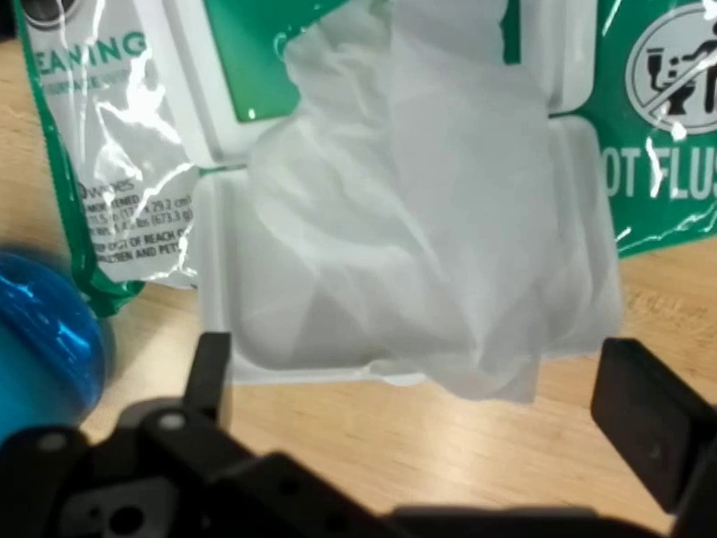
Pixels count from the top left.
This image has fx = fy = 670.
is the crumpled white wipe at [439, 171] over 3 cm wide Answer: yes
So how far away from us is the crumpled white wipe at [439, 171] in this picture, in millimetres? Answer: 152 mm
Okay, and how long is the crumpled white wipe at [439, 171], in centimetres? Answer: 10.1 cm
